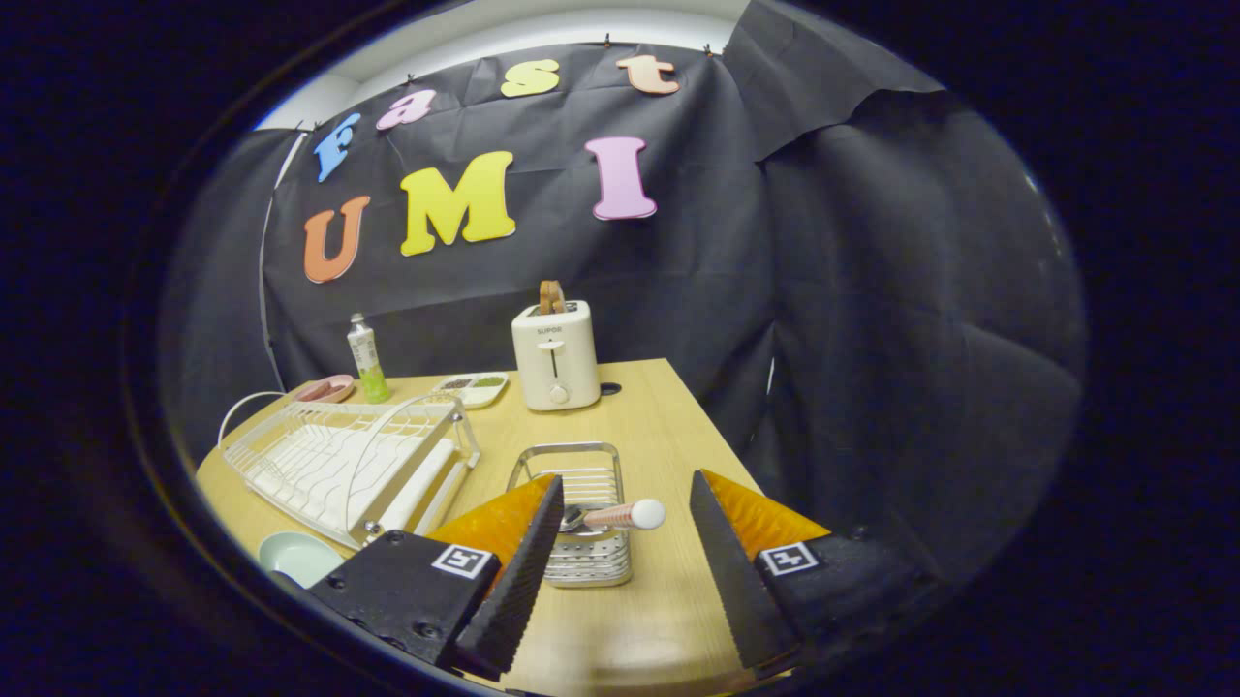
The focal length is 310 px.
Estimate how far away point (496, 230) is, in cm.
69.8
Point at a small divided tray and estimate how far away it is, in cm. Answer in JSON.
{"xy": [473, 388], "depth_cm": 56.7}
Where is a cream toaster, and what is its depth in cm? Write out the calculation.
Pixel: (555, 356)
Edges: (515, 360), (595, 350)
Apparent span = sqrt((595 - 515)^2 + (360 - 350)^2) = 81 px
True span: about 12.4 cm
Depth = focal length * true span / apparent span = 310 * 12.4 / 81 = 47.5 cm
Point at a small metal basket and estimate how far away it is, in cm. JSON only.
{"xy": [589, 560], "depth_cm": 14.1}
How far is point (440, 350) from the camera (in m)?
0.75
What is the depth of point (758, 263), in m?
0.81
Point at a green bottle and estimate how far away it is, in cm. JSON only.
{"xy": [367, 360], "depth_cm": 47.7}
